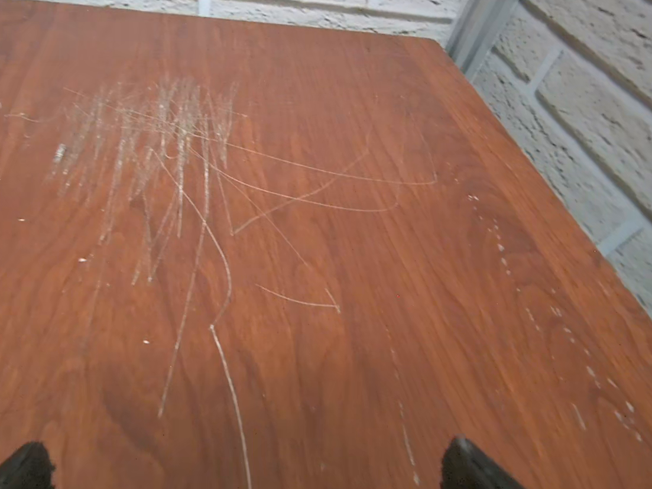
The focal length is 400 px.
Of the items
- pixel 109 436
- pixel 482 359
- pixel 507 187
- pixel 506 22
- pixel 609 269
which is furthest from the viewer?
pixel 506 22

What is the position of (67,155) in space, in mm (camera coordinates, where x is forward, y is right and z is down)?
(216, -157, -51)

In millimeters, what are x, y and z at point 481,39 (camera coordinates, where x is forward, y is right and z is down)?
(432, 148, -191)

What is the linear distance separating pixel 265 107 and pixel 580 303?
0.772 ft

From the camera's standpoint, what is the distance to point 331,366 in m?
0.19

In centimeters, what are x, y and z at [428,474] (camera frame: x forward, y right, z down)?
(17.6, 3.9, 8.8)

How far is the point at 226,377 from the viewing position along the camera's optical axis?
0.555 feet

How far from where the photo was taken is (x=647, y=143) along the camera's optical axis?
309 mm

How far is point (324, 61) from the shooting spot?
14.81 inches

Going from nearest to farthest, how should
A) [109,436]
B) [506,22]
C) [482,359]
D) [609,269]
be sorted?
[109,436] → [482,359] → [609,269] → [506,22]

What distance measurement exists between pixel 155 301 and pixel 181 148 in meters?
0.11

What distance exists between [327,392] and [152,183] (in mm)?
145

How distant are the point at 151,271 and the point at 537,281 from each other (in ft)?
0.74

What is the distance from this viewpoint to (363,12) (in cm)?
42.4

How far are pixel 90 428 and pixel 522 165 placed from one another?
1.121ft

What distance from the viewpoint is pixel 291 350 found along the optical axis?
7.37 inches

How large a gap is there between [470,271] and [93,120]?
0.838 ft

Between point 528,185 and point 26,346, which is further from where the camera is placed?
point 528,185

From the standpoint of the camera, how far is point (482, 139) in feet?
1.18

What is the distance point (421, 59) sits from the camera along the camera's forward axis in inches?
16.83

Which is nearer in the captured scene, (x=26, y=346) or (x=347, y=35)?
(x=26, y=346)

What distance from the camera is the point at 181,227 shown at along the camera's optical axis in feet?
0.68

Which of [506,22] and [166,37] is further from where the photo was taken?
[506,22]
